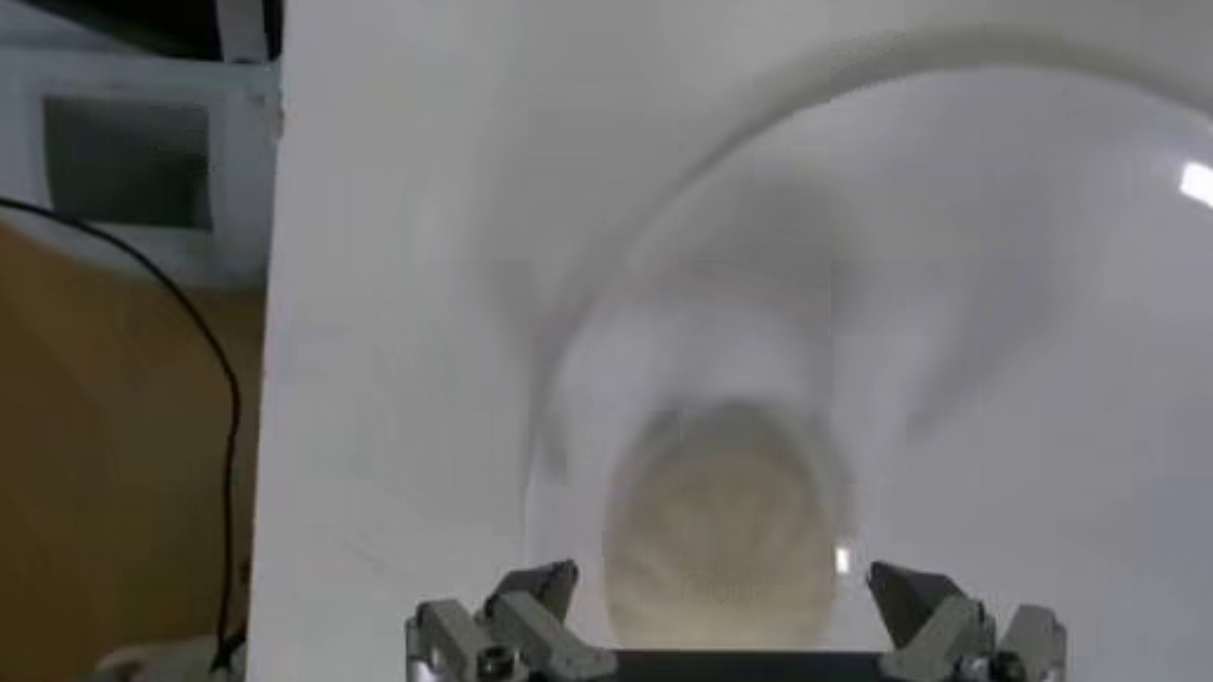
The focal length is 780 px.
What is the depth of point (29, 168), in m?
0.77
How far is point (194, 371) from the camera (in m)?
1.05
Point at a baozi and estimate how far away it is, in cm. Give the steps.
Position in the image: (723, 525)
Opposite edges: (605, 528), (834, 528)
Span in the image = 834 - 605 = 229 px
Physical span ≈ 8.3 cm
Distance from the camera = focal length * physical span / span in the image = 780 * 8.3 / 229 = 28.3 cm
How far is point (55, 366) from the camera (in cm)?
105.5
